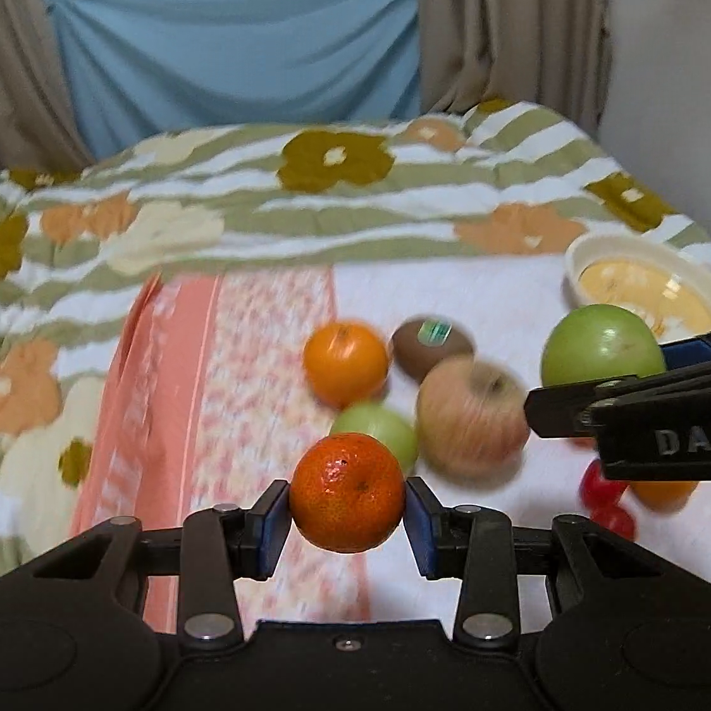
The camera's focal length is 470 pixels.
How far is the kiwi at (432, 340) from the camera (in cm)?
33.9
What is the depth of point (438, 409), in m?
0.27
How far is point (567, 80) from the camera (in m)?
1.22
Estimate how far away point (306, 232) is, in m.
0.84
